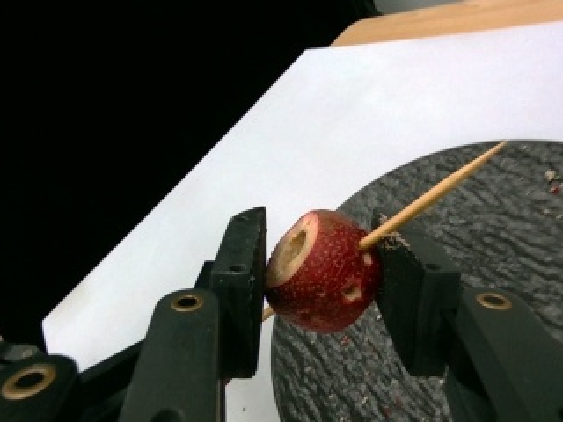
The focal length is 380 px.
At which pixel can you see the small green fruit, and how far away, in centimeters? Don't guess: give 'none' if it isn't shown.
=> none
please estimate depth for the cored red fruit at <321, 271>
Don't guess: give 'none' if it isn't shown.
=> The depth is 8.7 cm.
